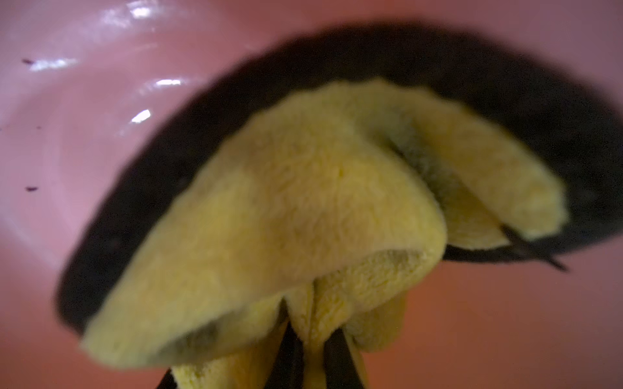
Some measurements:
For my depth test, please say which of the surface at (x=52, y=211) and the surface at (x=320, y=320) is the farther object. the surface at (x=52, y=211)
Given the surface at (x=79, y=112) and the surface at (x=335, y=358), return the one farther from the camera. the surface at (x=79, y=112)
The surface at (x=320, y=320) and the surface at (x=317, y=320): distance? 0.001 m
